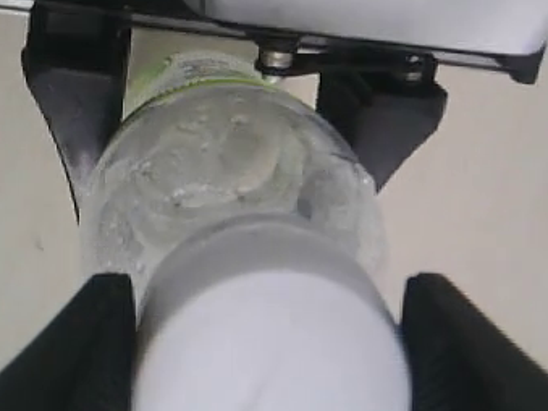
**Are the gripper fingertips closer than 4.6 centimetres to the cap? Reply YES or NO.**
YES

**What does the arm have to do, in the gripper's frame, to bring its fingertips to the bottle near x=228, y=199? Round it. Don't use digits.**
One centimetre to the left, one centimetre up, three centimetres forward

